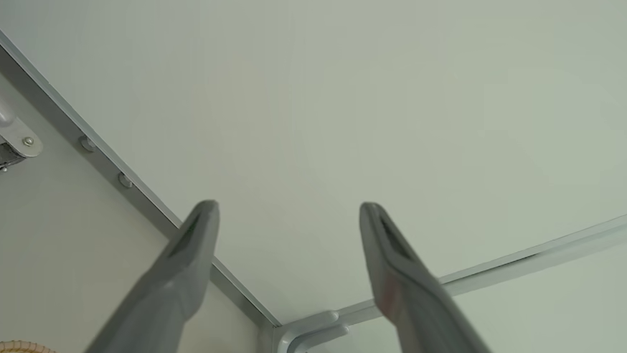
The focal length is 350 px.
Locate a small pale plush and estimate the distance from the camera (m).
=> not in this picture
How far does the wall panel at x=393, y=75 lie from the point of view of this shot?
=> 0.576 meters
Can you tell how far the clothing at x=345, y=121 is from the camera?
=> not found
